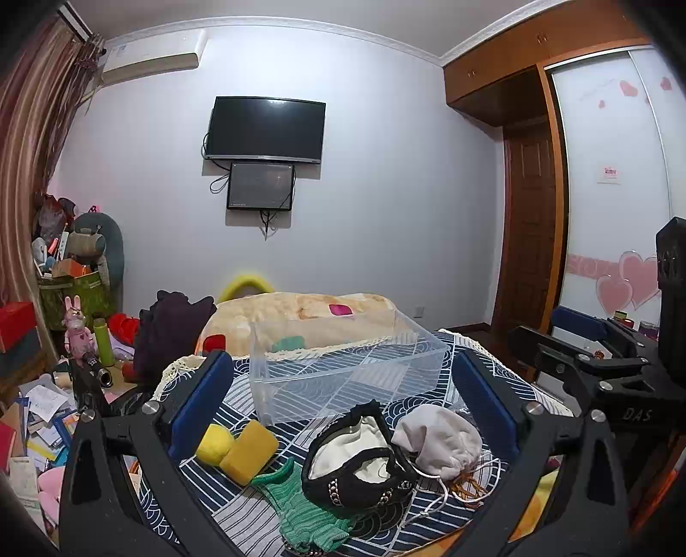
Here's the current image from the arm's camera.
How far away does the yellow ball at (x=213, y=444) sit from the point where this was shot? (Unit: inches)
approx. 7.9 in
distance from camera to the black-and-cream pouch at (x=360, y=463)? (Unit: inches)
approx. 7.0 in
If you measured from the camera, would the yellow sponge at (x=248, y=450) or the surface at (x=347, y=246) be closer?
the yellow sponge at (x=248, y=450)
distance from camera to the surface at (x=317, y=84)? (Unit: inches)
approx. 58.5 in
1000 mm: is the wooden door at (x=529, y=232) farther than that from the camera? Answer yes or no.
yes
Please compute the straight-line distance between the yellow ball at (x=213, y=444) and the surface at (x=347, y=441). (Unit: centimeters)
approx. 13.6 cm
